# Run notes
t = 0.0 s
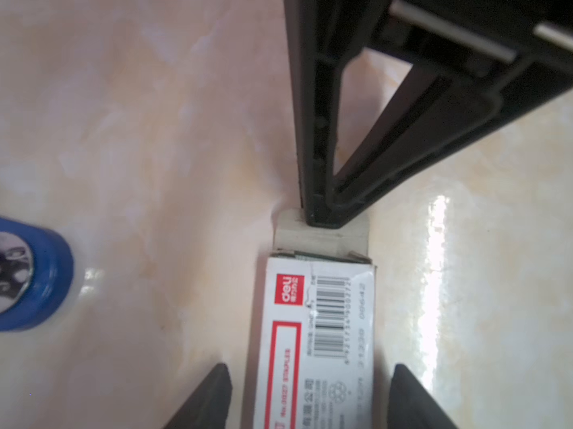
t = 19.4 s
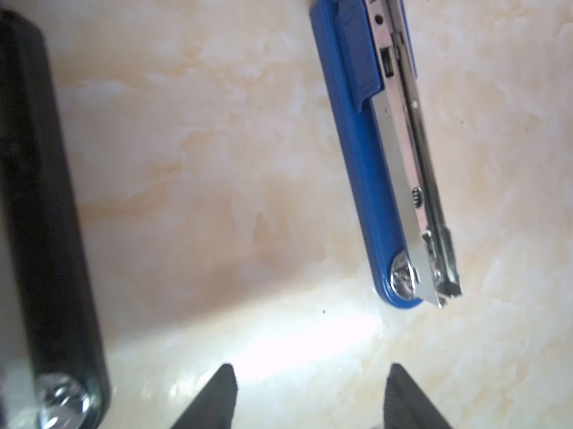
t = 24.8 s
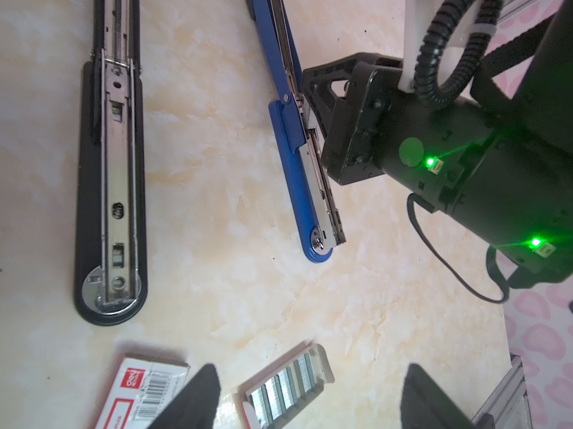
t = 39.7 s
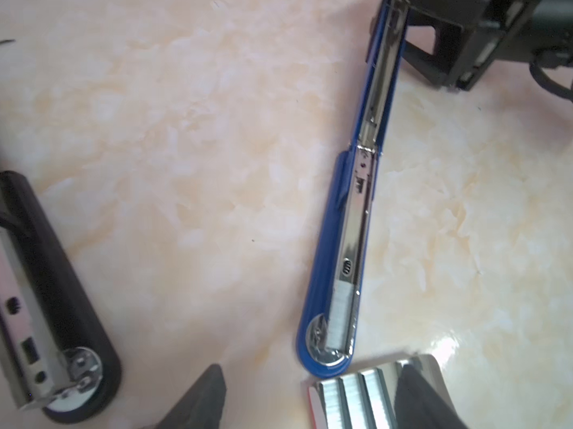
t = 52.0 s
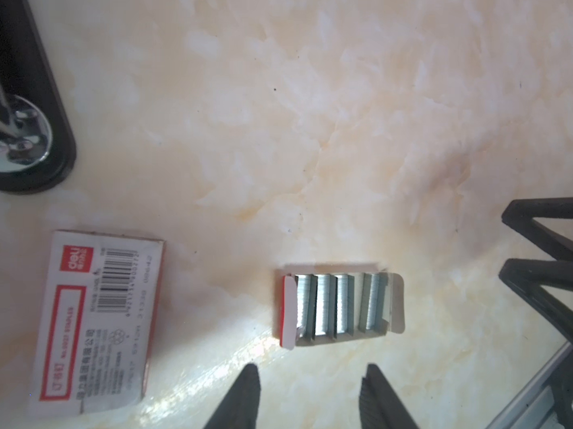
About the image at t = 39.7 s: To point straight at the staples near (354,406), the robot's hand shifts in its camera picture down.
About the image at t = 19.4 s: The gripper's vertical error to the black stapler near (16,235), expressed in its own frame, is 1.8 inches up.
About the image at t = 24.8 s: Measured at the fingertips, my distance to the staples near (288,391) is 6.5 inches.
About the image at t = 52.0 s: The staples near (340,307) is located 3.2 inches from the end effector's fingertips.
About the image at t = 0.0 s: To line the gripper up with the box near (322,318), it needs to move 0.2 inches right.
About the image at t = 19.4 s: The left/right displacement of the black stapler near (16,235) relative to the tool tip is 3.7 inches left.
